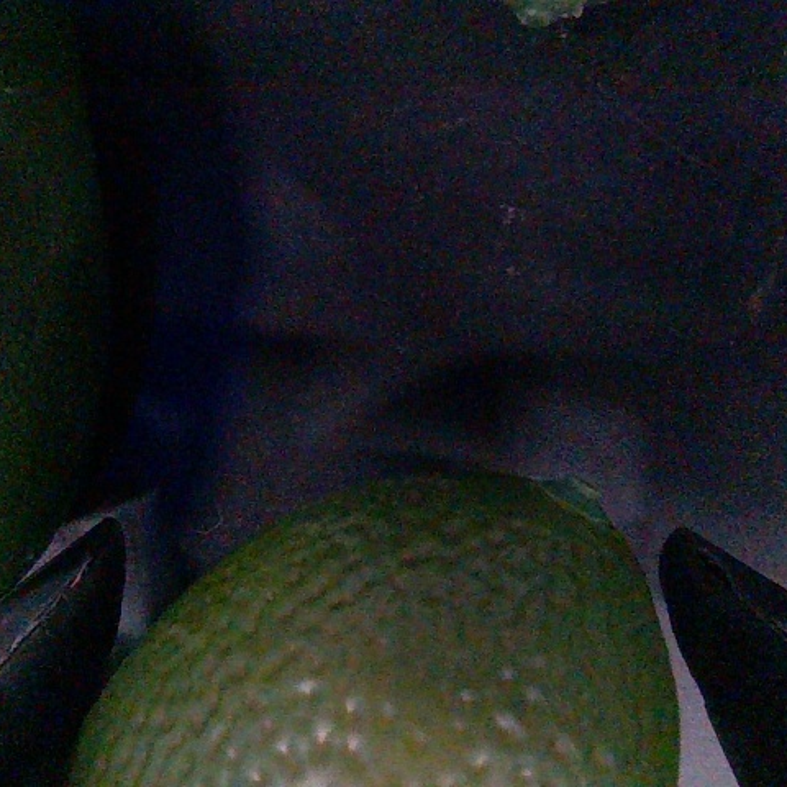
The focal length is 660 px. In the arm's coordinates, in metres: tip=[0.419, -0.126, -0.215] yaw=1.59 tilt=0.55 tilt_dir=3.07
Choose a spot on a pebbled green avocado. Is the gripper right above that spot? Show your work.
Pebbled green avocado: pixel (387, 640)
Where the gripper would land: (389, 547)
Gap right in the picture ≈ -0.006 m
Gap up in the picture ≈ -0.001 m
Picture right, in the arm's axes = (cos(yaw), sin(yaw)) = (cos(1.59), sin(1.59)) = (-0.019, 1.000)
Picture up, in the arm's axes = (-sin(yaw), cos(yaw)) = (-1.000, -0.019)
Move = gap right · picture right + gap up · picture up = -0.006 · (-0.019, 1.000) + (-0.001) · (-1.000, -0.019) = (0.001, -0.006) m
New position = tip + move = (0.419, -0.126) + (0.001, -0.006) = (0.420, -0.132) m
Length of the move = √(0.001² + (-0.006)²) = 0.006 m
Lined up (within 0.02 m)? 0.006 < 0.02, so yes
